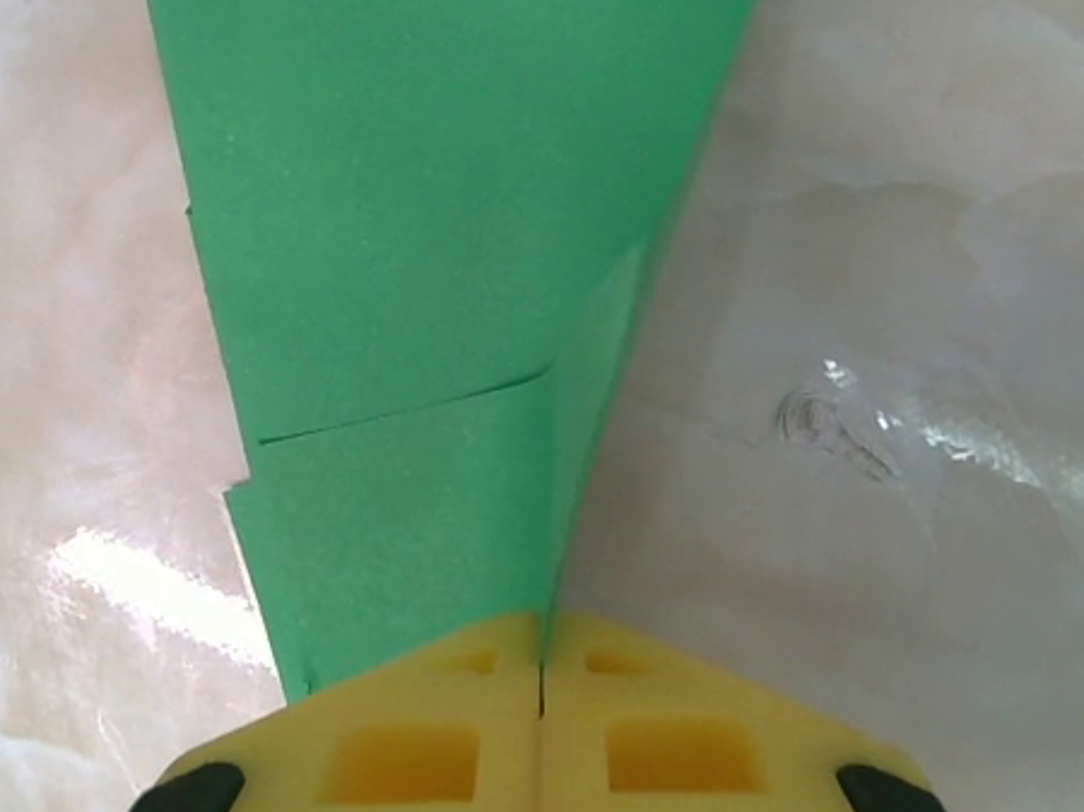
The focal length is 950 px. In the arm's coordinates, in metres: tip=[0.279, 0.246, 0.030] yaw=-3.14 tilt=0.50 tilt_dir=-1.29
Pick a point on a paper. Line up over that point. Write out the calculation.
Paper: pixel (446, 78)
Spot straight below the gripper: (570, 604)
Gap right in the picture ≈ -0.015 m
Gap up in the picture ≈ 0.063 m
Picture right, in the arm's axes = (cos(yaw), sin(yaw)) = (cos(-3.14), sin(-3.14)) = (-1.000, -0.002)
Picture up, in the arm's axes = (-sin(yaw), cos(yaw)) = (0.002, -1.000)
Move = gap right × picture right + gap up × picture up = -0.015 × (-1.000, -0.002) + 0.063 × (0.002, -1.000) = (0.015, -0.063) m
Goal = tip + move = (0.279, 0.246) + (0.015, -0.063) = (0.294, 0.183) m
Length of the move = √(0.015² + (-0.063)²) = 0.065 m
Lined up before the move (within 0.02 m)? 0.065 ≥ 0.02, so no
